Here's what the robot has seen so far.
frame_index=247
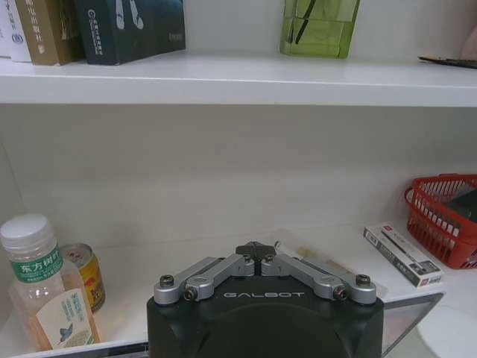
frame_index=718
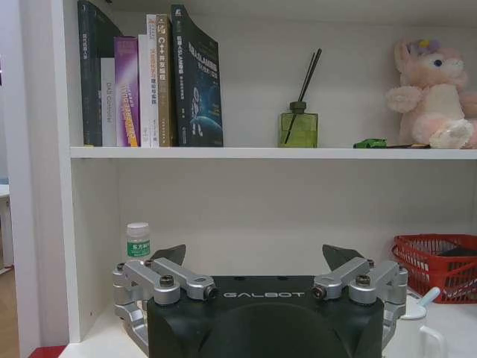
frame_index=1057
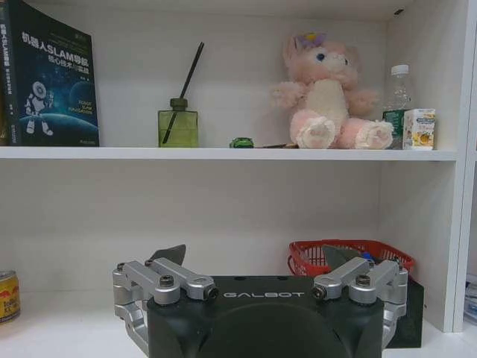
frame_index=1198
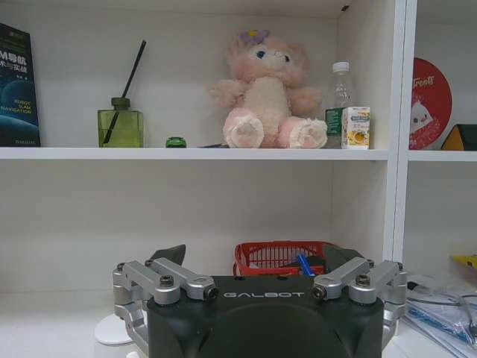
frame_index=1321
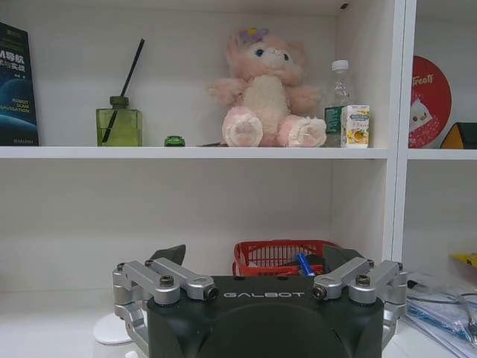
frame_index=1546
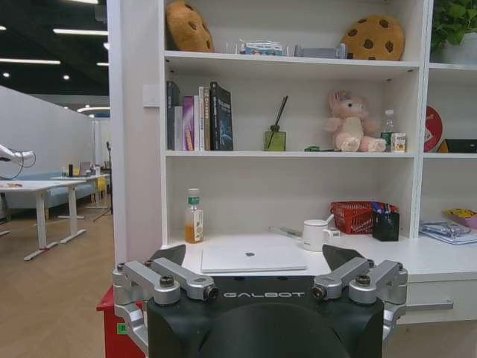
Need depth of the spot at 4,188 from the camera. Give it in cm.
272.6
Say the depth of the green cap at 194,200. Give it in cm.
110.0
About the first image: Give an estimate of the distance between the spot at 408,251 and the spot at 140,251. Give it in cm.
50.5
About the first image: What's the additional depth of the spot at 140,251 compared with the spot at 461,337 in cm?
22.8
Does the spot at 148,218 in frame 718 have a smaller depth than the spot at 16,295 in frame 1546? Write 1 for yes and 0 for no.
1
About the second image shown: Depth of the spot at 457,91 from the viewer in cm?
67.9
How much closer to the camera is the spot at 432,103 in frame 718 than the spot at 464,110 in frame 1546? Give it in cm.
74.7
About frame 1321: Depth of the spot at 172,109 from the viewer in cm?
70.1
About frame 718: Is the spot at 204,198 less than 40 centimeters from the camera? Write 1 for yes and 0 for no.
0
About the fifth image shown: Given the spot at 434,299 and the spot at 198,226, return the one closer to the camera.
spot at 434,299
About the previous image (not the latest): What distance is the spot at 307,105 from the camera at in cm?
62.6
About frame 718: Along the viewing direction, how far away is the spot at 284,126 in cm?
71.3
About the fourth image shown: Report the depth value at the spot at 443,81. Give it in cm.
67.7
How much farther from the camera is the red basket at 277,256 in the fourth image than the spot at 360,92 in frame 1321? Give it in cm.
15.1
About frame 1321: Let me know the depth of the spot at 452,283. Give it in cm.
75.8
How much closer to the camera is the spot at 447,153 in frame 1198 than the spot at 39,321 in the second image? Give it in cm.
22.6
